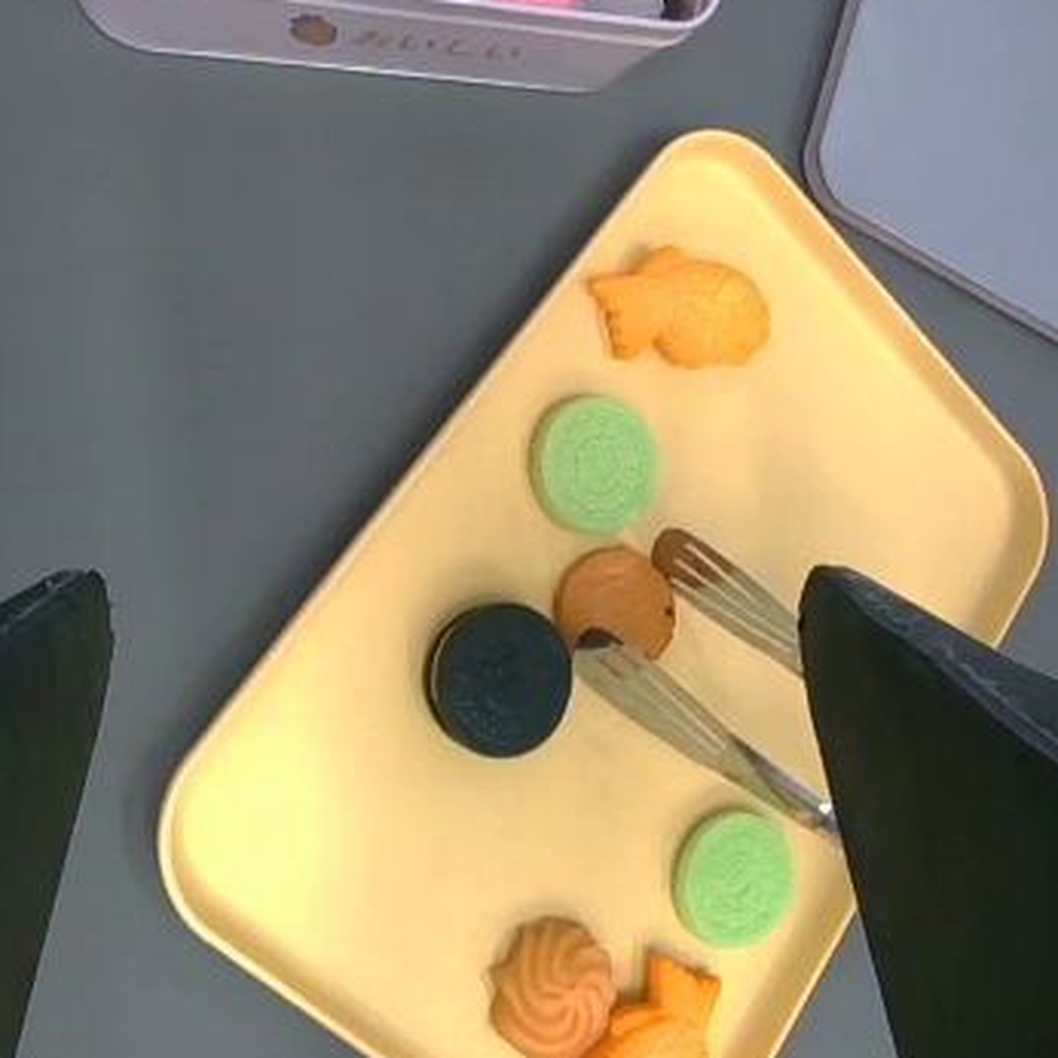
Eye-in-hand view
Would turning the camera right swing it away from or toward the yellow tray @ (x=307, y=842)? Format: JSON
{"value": "away from"}
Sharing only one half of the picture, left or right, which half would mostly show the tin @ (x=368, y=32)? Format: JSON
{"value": "left"}
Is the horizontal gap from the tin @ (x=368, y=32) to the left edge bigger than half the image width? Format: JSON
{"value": "no"}
